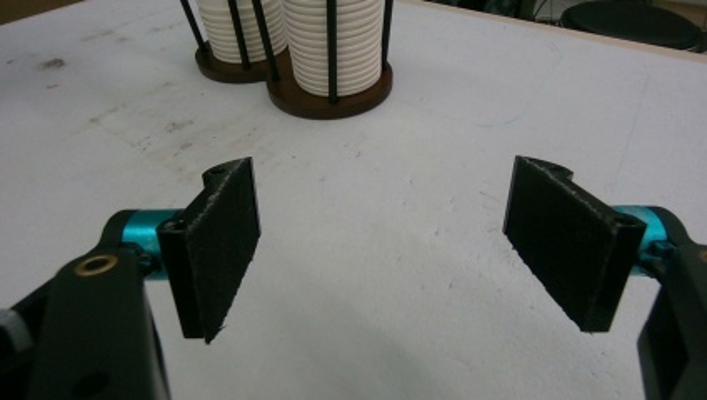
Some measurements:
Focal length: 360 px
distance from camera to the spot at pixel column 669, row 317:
0.064 meters
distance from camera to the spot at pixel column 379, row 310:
0.169 meters
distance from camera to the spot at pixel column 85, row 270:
0.068 meters
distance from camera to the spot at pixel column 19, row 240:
0.208 meters
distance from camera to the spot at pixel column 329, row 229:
0.204 meters
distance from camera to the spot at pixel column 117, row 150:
0.264 meters
